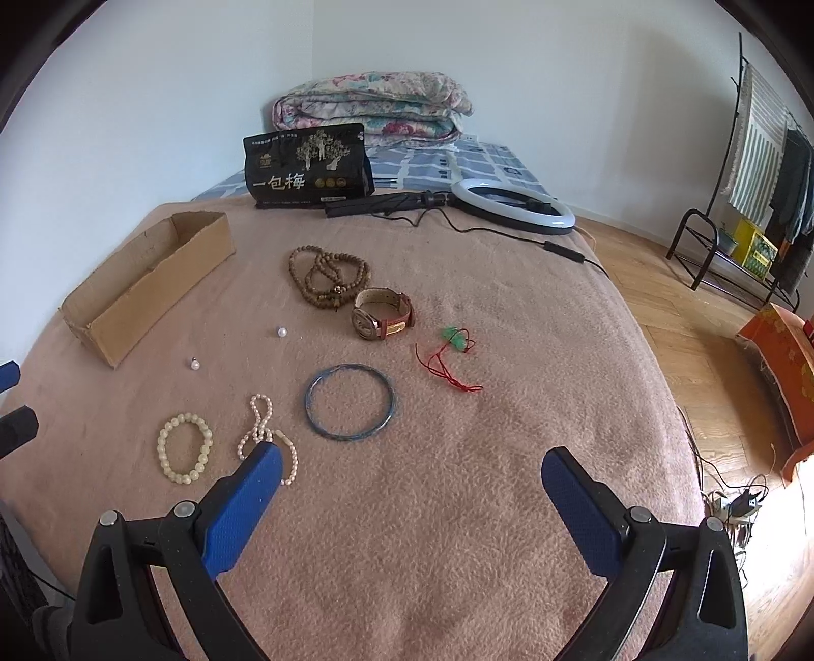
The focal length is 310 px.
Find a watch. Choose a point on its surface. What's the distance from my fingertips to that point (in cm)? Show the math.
Where the fingertips would meet: at (411, 439), depth ~ 12.9 cm
Watch: at (369, 327), depth ~ 27.8 cm
Ahead = object depth - fingertip depth = 27.8 - 12.9 = 14.9 cm
Right of the fingertips ~ -3.7 cm
Down from the fingertips ~ -6.0 cm
Total distance = sqrt(ahead**2 + right**2 + down**2) = sqrt(14.9**2 + (-3.7)**2 + (-6.0)**2) = 16.5 cm
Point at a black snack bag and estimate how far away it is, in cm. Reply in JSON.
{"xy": [315, 166], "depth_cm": 44.7}
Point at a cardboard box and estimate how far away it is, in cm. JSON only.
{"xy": [153, 271], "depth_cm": 25.6}
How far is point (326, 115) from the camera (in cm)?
88.8
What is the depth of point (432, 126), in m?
0.927
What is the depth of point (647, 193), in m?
1.276
